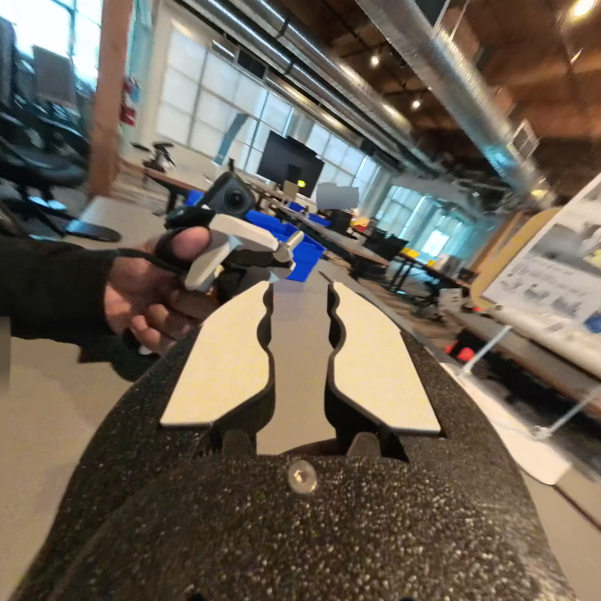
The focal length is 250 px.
From this vantage point, how far off is the surface at column 278, row 371? Roughly is fine.
The z-distance from the camera to the surface at column 278, row 371 is 31 cm.
From this vantage point, how far off is the surface at column 8, row 14? Roughly is fine.
Seen from the camera, the surface at column 8, row 14 lies at a depth of 348 cm.
Identify whichever of the surface at column 403, row 29 and the surface at column 392, row 58 lies farther from the camera.
Looking at the surface at column 403, row 29 and the surface at column 392, row 58, the one further back is the surface at column 392, row 58.
